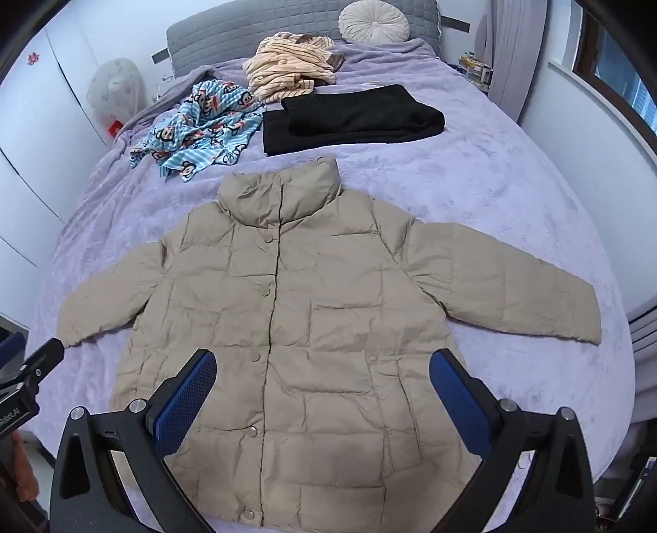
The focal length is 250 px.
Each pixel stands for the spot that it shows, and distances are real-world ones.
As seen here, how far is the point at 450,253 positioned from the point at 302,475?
36.6cm

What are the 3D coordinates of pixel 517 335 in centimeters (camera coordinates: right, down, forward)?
(29.7, 8.1, 29.2)

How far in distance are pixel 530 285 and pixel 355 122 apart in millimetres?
526

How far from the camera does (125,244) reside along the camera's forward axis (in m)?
0.512

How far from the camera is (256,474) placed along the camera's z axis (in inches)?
9.75

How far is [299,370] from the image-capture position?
0.313 meters

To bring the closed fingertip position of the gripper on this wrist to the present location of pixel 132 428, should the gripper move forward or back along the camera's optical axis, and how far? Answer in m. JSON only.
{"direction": "back", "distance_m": 0.076}

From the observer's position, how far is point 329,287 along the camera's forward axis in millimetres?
365

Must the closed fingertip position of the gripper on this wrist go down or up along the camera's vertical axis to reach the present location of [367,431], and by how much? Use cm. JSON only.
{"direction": "down", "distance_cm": 14.5}

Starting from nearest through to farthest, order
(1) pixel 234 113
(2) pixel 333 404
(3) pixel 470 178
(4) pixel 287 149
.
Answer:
(2) pixel 333 404, (3) pixel 470 178, (4) pixel 287 149, (1) pixel 234 113

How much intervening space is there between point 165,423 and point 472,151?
674mm

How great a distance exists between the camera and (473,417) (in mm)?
65

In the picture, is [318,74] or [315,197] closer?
[315,197]

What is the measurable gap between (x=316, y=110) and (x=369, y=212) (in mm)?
341

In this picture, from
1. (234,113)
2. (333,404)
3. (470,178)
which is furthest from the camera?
(234,113)

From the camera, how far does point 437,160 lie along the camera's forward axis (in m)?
0.464

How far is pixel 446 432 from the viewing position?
0.246 metres

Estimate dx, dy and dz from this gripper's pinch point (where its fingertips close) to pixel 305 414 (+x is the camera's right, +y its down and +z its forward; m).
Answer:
(-0.021, 0.131, 0.157)

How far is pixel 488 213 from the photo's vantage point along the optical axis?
0.386 metres

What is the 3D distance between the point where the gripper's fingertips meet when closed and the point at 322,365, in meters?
0.198

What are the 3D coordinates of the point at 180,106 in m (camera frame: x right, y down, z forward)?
(-0.655, -0.812, 0.827)

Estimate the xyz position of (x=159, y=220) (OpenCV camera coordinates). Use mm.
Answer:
(-391, -147, 510)

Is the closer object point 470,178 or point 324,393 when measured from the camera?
point 324,393

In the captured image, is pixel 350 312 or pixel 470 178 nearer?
pixel 350 312

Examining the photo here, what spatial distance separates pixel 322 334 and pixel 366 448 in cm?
16.2

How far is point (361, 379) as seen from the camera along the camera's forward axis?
30.0 centimetres

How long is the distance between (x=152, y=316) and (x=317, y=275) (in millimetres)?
305
